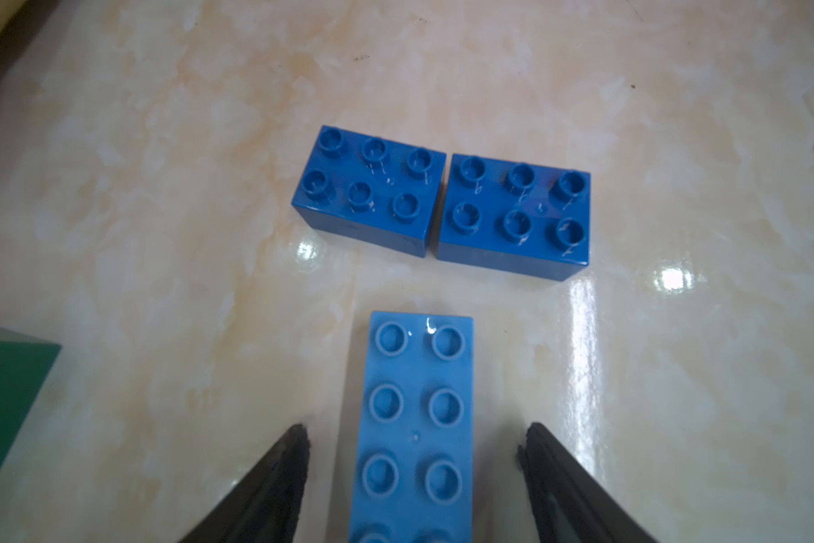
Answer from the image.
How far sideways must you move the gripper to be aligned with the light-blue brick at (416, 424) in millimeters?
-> 1mm left
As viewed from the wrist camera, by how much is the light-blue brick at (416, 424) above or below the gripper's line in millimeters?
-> 17mm up
